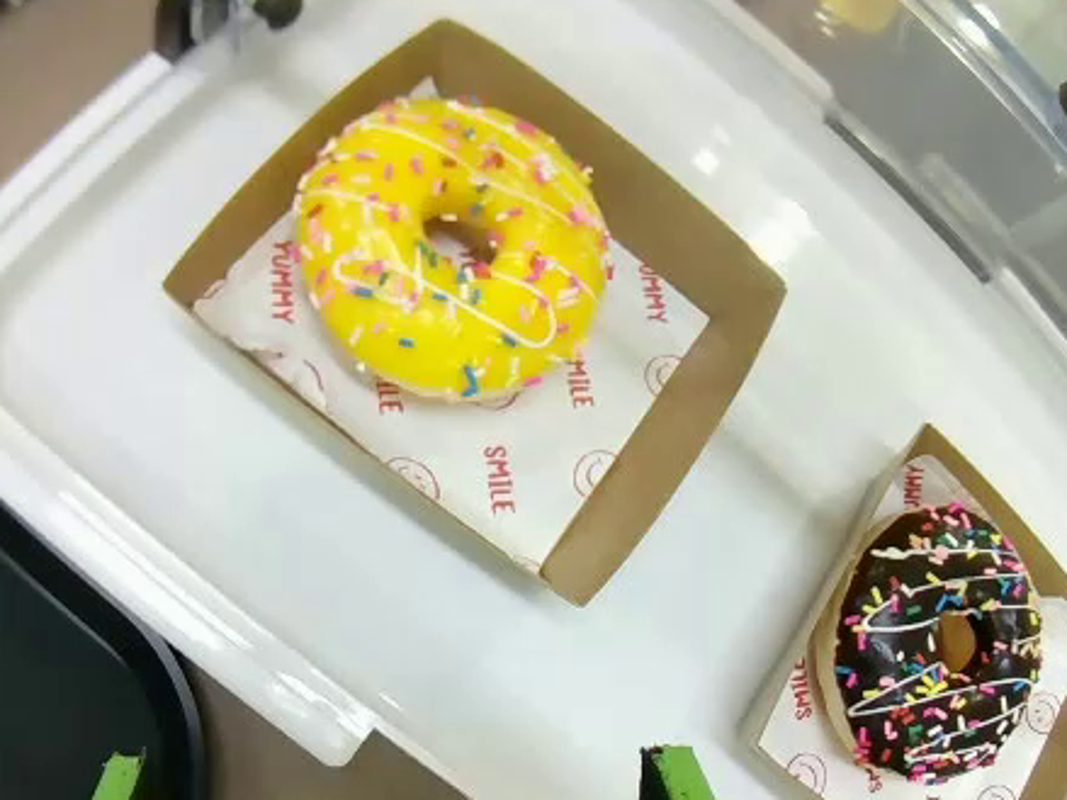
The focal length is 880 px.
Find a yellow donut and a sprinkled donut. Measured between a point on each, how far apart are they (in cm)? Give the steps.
Yellow donut: at (443, 327), depth ≈ 23.2 cm
Sprinkled donut: at (929, 657), depth ≈ 24.8 cm
Difference across the image ≈ 18.0 cm
Depth difference = 24.8 − 23.2 = 1.6 cm
Distance = √(difference across the image² + depth difference²) = √(18.0² + 1.6²) = 18.1 cm
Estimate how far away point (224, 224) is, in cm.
23.7
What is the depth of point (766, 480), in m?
0.288
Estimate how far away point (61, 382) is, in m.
0.240
